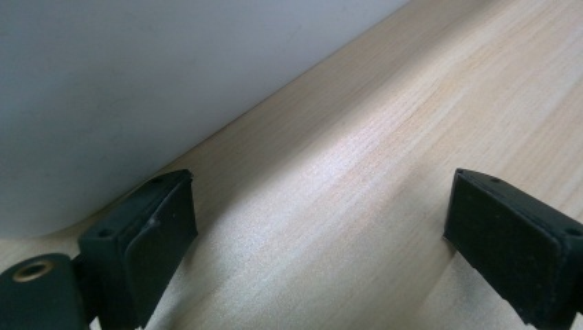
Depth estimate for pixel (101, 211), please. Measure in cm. 9.0 cm
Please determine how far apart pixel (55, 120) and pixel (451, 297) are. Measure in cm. 11.8 cm
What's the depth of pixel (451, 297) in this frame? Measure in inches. 3.6 in
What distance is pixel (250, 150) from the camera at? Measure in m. 0.112 m
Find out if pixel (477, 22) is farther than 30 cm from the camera nope
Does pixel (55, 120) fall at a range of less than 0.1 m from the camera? yep
